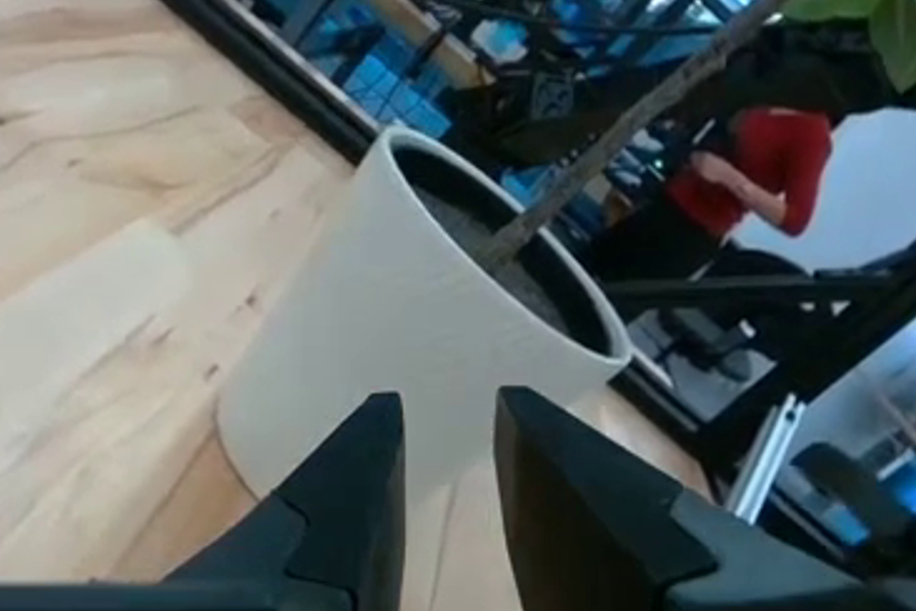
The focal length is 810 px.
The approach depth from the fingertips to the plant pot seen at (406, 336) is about 161mm.
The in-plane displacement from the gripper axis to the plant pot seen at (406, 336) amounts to 1mm to the right and 58mm down.
